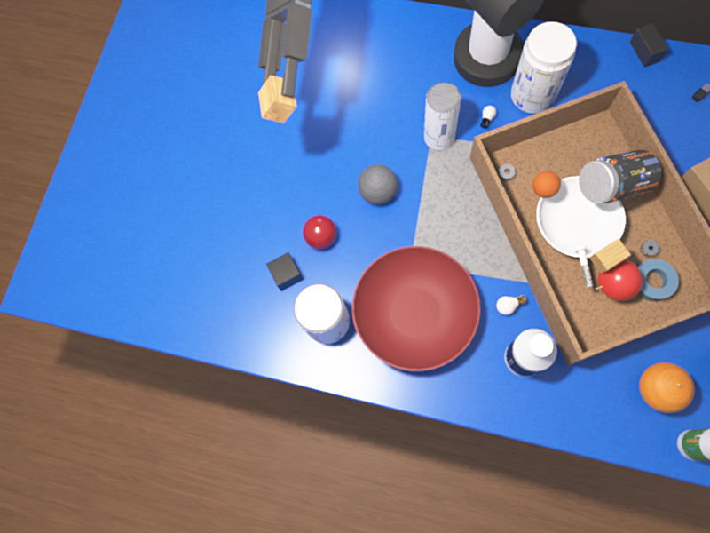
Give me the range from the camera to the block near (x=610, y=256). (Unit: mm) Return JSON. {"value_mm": 898}
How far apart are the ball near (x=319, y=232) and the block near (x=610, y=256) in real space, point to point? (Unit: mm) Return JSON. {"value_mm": 439}
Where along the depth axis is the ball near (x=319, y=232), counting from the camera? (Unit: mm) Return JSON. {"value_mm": 985}
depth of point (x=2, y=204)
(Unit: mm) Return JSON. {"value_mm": 1998}
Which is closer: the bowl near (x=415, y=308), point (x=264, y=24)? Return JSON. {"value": "point (x=264, y=24)"}
